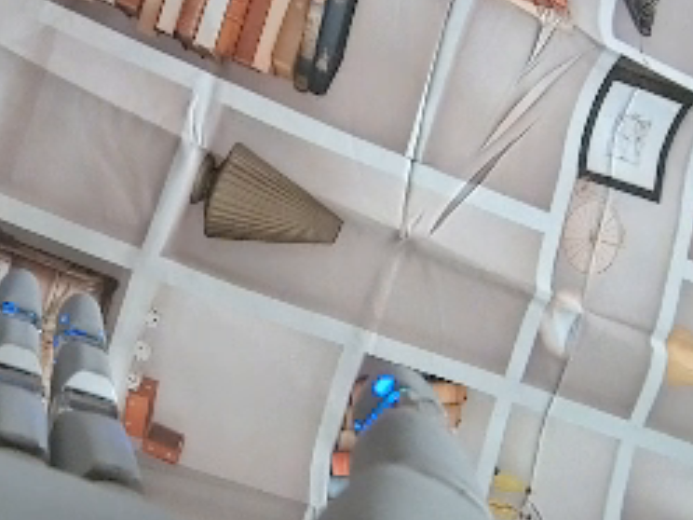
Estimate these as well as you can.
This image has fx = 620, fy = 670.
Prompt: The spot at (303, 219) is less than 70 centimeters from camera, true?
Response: Yep.

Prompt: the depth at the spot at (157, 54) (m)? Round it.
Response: Roughly 0.50 meters.

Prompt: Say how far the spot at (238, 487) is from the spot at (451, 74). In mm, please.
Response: Roughly 391 millimeters.

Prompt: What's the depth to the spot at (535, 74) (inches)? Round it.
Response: Roughly 27 inches.

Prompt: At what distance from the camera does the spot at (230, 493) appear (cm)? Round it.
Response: Roughly 51 centimeters.

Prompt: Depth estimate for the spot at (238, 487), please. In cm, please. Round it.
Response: Roughly 52 centimeters.

